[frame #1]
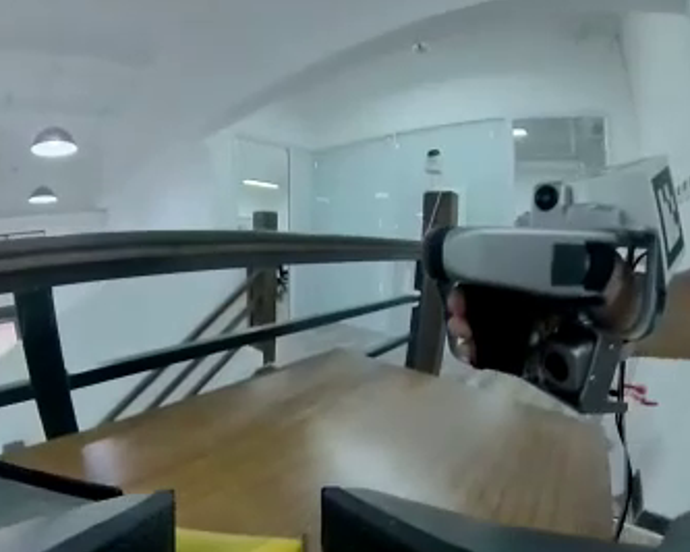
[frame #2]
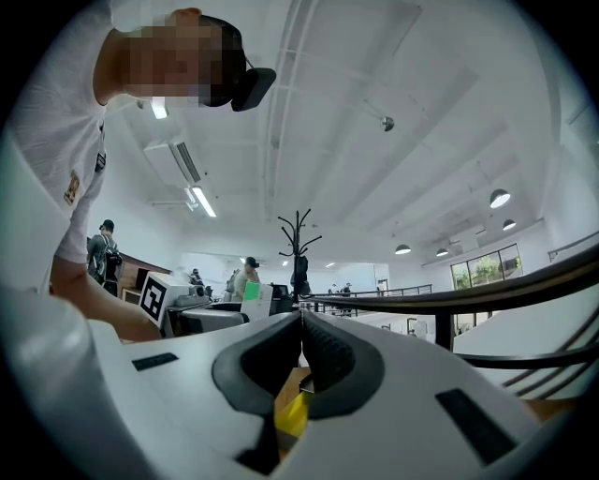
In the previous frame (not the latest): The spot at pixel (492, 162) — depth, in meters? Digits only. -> 4.40
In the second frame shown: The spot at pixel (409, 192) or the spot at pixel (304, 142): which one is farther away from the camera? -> spot at pixel (409, 192)
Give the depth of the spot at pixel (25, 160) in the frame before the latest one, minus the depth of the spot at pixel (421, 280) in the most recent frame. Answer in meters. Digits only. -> -2.13
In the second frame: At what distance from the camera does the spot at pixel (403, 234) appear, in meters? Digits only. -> 6.72
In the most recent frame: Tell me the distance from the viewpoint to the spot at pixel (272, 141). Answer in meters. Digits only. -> 2.82
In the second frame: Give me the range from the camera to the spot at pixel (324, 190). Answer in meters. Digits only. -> 4.52
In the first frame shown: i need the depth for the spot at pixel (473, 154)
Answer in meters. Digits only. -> 4.51
